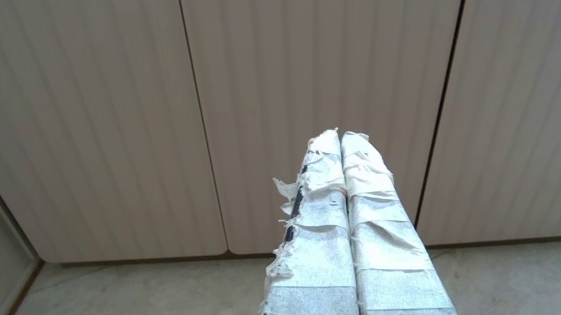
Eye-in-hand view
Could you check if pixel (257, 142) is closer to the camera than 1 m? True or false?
true
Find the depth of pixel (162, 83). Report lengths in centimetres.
Pixel (162, 83) is at a depth of 67.8 cm.
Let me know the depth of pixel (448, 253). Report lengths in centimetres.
Pixel (448, 253) has a depth from the camera of 96.3 cm.
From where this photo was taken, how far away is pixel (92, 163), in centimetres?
From the viewpoint of this photo, pixel (92, 163) is 77.7 cm away.
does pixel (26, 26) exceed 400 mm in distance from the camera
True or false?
true
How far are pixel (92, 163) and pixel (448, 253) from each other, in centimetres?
The direct distance between pixel (92, 163) and pixel (448, 253) works out to 82.3 cm.
